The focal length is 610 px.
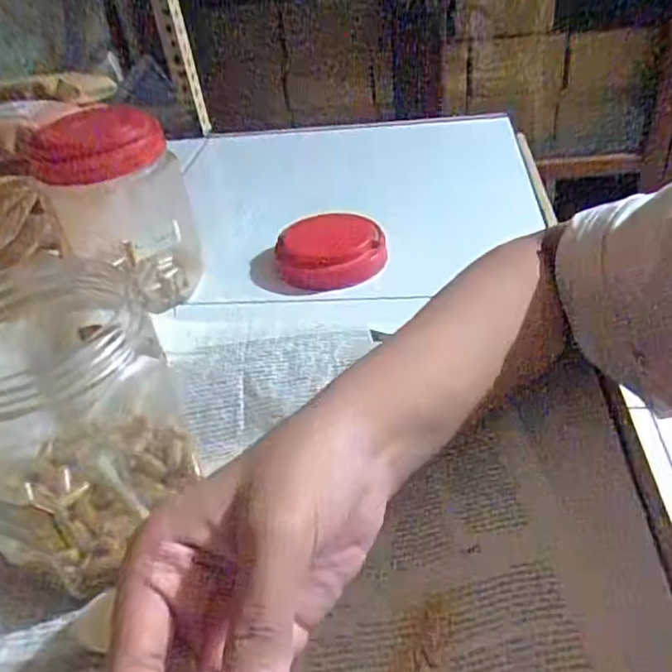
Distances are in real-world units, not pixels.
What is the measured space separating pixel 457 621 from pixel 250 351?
21.5cm

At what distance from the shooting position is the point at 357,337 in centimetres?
42.3

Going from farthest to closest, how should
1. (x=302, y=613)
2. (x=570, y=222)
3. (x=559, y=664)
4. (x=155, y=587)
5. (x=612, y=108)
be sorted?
(x=612, y=108)
(x=570, y=222)
(x=559, y=664)
(x=302, y=613)
(x=155, y=587)

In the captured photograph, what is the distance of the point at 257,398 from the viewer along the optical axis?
1.262 feet

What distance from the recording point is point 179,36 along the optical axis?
79.0 cm

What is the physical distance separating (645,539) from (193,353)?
0.936 feet

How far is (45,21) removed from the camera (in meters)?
1.12

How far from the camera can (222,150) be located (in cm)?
89.6

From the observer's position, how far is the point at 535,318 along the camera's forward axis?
0.34 metres

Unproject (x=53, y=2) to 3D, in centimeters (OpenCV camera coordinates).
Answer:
(-49.3, -58.1, 107.1)

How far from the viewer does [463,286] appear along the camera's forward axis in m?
0.36

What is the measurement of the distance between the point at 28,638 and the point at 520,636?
224mm

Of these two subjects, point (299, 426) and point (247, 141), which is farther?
point (247, 141)

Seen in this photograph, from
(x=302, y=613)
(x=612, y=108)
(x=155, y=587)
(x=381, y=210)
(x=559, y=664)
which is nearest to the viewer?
(x=155, y=587)

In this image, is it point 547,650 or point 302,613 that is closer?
point 302,613

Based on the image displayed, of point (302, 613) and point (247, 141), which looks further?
point (247, 141)

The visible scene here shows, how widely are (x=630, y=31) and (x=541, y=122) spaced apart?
0.12 m

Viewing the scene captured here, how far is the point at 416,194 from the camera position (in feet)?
3.65

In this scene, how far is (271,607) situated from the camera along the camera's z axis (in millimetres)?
170

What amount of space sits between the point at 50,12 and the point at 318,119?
24.53 inches

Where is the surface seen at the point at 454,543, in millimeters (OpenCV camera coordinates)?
(57, 99, 295)

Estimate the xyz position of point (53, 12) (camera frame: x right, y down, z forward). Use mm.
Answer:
(-503, -575, 1093)

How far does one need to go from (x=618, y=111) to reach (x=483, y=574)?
1.277ft
